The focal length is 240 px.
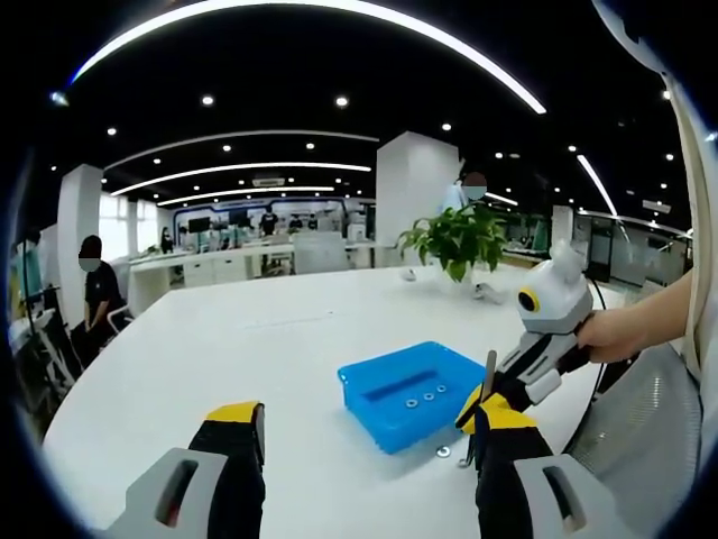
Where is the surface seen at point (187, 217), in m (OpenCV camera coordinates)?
(-4.446, -1.805, 4.207)

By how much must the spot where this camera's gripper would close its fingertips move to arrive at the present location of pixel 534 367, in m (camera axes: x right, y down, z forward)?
(0.141, 0.009, 0.053)

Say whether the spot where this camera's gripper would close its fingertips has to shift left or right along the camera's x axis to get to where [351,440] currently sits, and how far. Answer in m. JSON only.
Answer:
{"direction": "left", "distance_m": 0.028}

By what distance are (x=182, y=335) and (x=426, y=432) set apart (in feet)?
1.882

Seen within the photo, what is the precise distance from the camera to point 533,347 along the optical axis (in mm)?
199

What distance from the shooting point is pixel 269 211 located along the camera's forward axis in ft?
15.631

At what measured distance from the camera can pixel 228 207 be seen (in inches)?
175.75

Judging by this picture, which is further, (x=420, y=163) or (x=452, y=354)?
(x=420, y=163)

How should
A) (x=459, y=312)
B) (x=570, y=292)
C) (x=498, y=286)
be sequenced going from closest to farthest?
(x=570, y=292) < (x=459, y=312) < (x=498, y=286)

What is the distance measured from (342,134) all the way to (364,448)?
13.716 ft

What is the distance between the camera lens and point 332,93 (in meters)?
2.156

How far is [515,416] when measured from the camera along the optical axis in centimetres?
8.2

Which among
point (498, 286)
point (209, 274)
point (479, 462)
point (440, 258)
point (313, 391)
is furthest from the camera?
point (209, 274)

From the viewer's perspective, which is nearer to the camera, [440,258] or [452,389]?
[452,389]

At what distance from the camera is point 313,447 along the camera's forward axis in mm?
218

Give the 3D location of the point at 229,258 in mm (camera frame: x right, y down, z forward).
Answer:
(-1553, -363, 2215)

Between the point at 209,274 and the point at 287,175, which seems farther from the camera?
the point at 287,175

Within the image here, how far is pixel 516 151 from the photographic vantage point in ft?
9.841

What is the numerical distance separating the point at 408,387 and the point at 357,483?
0.171 meters

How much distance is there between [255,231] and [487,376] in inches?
215.69

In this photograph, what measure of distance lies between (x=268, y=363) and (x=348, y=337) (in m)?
0.179

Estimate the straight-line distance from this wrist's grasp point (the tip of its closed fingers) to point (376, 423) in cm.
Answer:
12.1

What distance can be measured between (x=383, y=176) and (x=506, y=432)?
3.945m

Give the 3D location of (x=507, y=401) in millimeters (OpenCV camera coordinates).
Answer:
(116, 94, 165)

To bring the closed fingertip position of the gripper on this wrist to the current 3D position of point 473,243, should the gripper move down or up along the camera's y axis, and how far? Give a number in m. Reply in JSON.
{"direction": "up", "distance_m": 0.215}

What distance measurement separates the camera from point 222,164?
3545 mm

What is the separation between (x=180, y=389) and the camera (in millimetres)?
265
